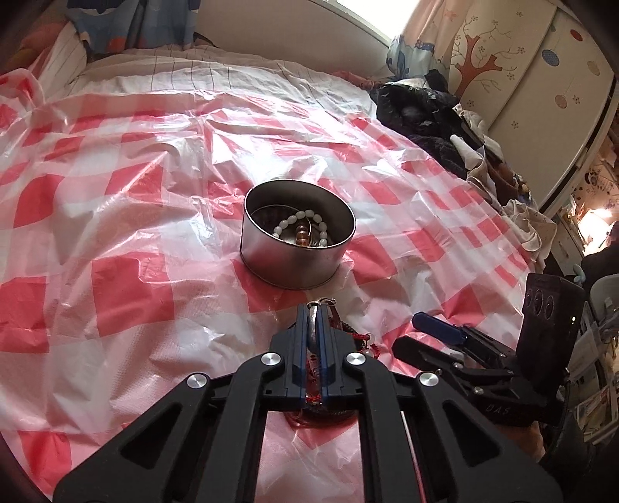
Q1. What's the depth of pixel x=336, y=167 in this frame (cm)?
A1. 35.9 centimetres

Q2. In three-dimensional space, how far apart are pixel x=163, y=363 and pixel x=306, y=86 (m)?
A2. 0.830 metres

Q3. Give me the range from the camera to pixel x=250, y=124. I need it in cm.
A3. 34.8 centimetres

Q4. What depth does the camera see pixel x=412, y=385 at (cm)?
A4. 6.8 centimetres

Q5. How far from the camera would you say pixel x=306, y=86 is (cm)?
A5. 65.9 centimetres

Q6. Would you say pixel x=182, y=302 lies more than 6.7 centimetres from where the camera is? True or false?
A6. true

